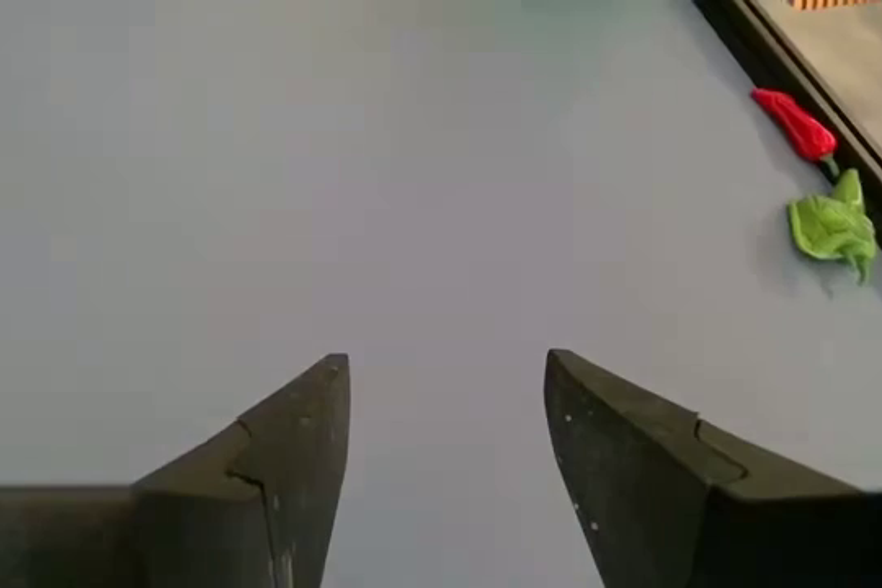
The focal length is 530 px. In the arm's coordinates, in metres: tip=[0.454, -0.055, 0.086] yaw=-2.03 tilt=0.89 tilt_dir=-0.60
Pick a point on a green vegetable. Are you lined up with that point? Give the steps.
Green vegetable: pixel (832, 226)
Spot straight below the gripper: (379, 463)
Offset right in the image ≈ 0.212 m
Offset up in the image ≈ 0.112 m
Image right, in the arm's axes = (cos(yaw), sin(yaw)) = (cos(-2.03), sin(-2.03)) = (-0.443, -0.896)
Image up, in the arm's axes = (-sin(yaw), cos(yaw)) = (0.896, -0.443)
Move = offset right · image right + offset up · image up = 0.212 · (-0.443, -0.896) + 0.112 · (0.896, -0.443) = (0.006, -0.240) m
New position = tip + move = (0.454, -0.055) + (0.006, -0.240) = (0.460, -0.295) m
Distance to move = √(0.006² + (-0.240)²) = 0.240 m
Lined up (within 0.02 m)? 0.240 ≥ 0.02, so no
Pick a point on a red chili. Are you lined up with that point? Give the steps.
Red chili: pixel (812, 139)
Spot straight below the gripper: (379, 463)
Offset right in the image ≈ 0.234 m
Offset up in the image ≈ 0.175 m
Image right, in the arm's axes = (cos(yaw), sin(yaw)) = (cos(-2.03), sin(-2.03)) = (-0.443, -0.896)
Image up, in the arm's axes = (-sin(yaw), cos(yaw)) = (0.896, -0.443)
Move = offset right · image right + offset up · image up = 0.234 · (-0.443, -0.896) + 0.175 · (0.896, -0.443) = (0.053, -0.287) m
New position = tip + move = (0.454, -0.055) + (0.053, -0.287) = (0.507, -0.342) m
Distance to move = √(0.053² + (-0.287)²) = 0.292 m
Lined up (within 0.02 m)? 0.292 ≥ 0.02, so no
